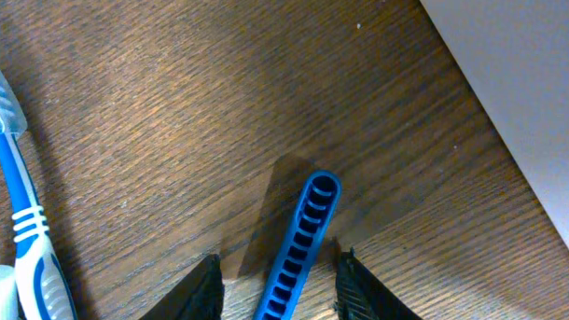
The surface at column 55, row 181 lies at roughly 11 centimetres from the camera.
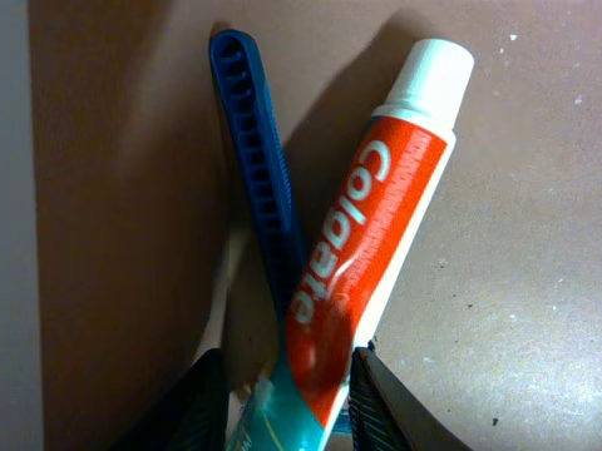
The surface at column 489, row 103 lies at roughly 11 centimetres from the camera.
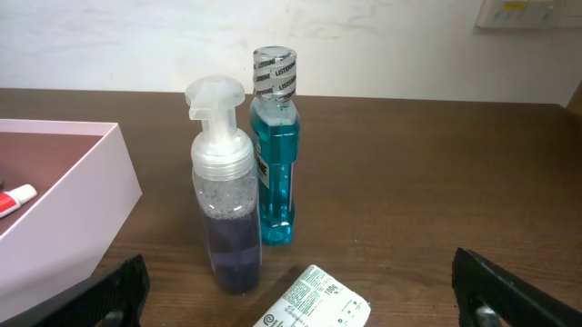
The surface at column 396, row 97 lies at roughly 61 centimetres from the camera.
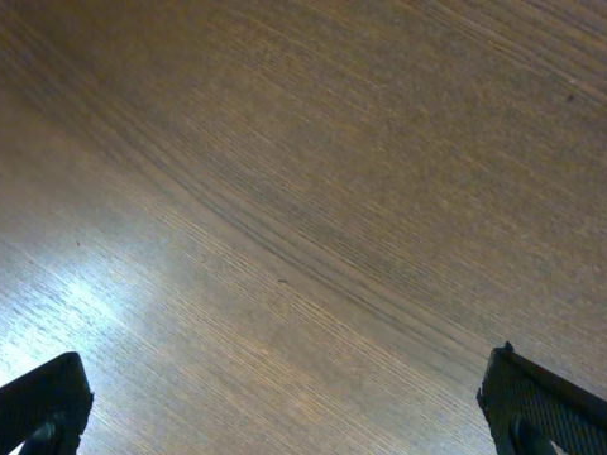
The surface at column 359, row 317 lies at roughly 26 centimetres from the camera.
